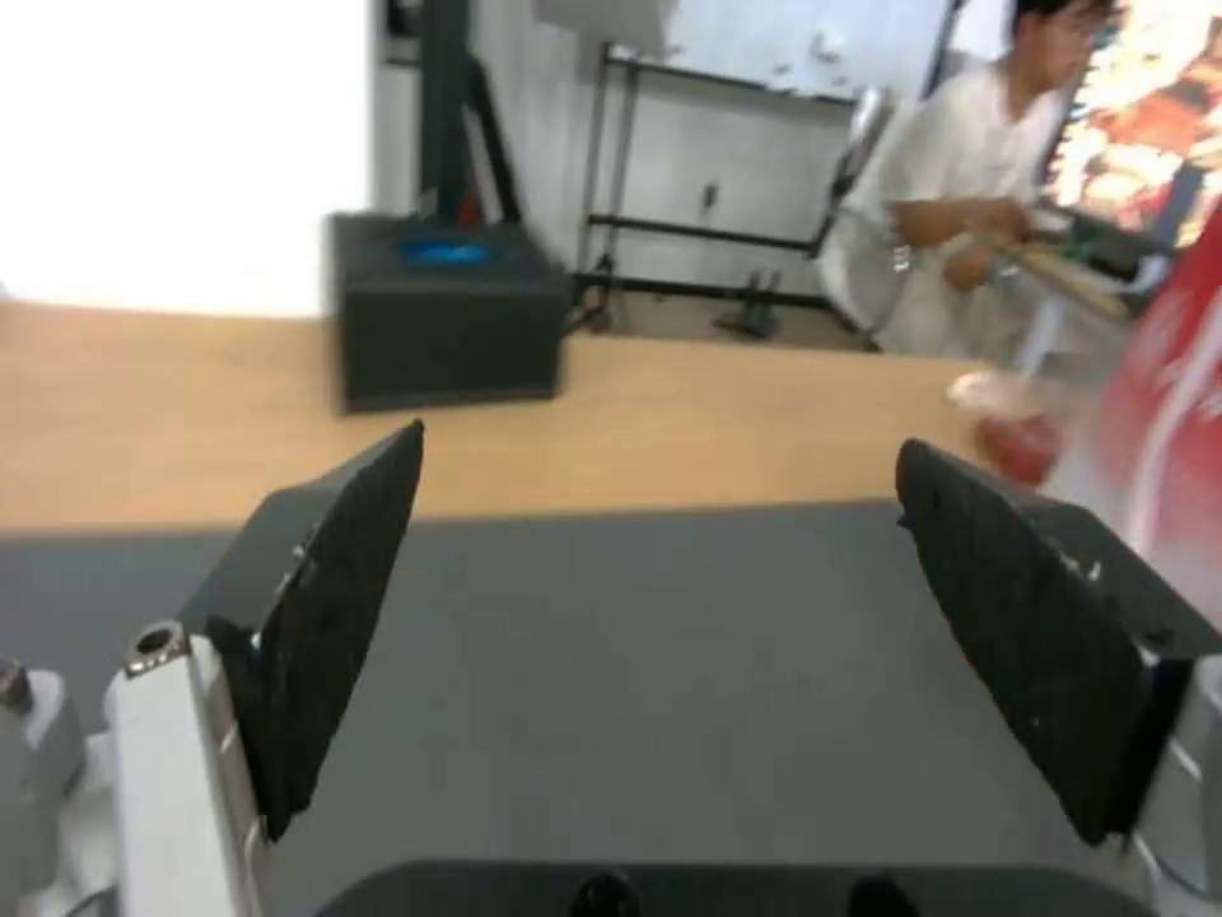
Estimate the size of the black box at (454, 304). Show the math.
True size ~ 19.6 cm
Edge pixels: (335, 313), (571, 296)
Apparent size = sqrt((571 - 335)**2 + (313 - 296)**2) = 237 px
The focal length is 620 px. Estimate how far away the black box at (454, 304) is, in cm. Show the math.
Depth = focal length * true size / apparent size = 620 * 19.6 / 237 = 51.3 cm
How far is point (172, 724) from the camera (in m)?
0.067
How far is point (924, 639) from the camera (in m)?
0.457
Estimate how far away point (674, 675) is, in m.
0.388
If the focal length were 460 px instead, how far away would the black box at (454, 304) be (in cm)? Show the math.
Depth = focal length * true size / apparent size = 460 * 19.6 / 237 = 38.0 cm
